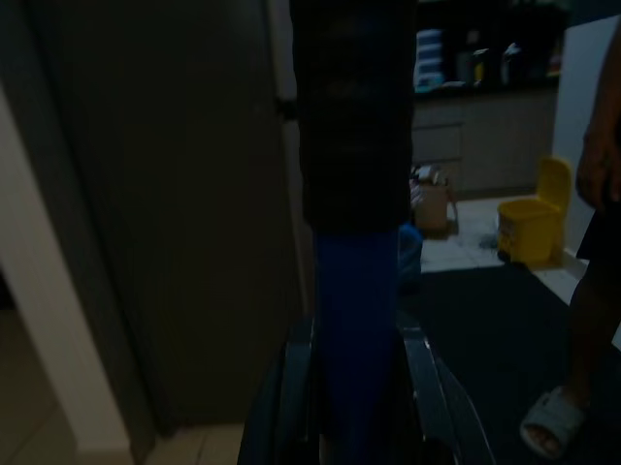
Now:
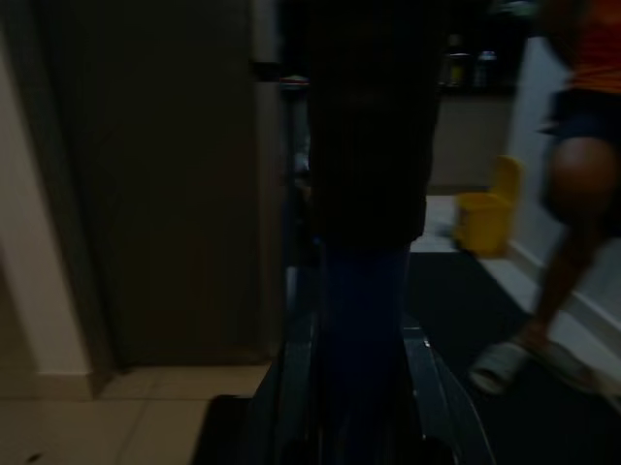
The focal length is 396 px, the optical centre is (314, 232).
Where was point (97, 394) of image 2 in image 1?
[140, 463]
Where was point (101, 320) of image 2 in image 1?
[140, 385]
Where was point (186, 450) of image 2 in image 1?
out of view
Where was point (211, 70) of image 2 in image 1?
[236, 113]
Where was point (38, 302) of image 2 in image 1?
[73, 377]
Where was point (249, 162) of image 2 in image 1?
[285, 207]
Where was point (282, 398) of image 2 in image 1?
on the gripper
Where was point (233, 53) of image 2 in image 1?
[258, 92]
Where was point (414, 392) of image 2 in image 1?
on the gripper
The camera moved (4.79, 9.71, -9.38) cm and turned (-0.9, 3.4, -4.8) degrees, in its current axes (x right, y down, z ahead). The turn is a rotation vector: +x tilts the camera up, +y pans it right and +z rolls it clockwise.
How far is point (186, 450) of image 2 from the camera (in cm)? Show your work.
In image 1: out of view, so can't triangulate
Depth by eye ≈ 93.1 cm
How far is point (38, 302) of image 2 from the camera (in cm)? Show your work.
In image 1: (73, 377)
Lens distortion: small
With the camera's turn undone = (73, 377) rotated by (0.9, -3.4, 4.8) degrees = (29, 353)
Parallax in y = 353 - 302 = 51 px
Pixels from centre = 353 - 232 = 121 px
Depth = (focal length × move down - pixels from centre × move ahead) / parallax = (396 × 9.71 - 121 × (-9.38)) / 51 = (3845.16 - (-1134.98)) / 51 = 4980.14 / 51 = 97.6 cm
